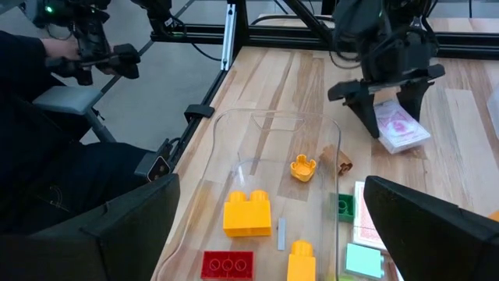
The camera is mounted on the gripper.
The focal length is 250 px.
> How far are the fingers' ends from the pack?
The pack is 38.1 cm away.
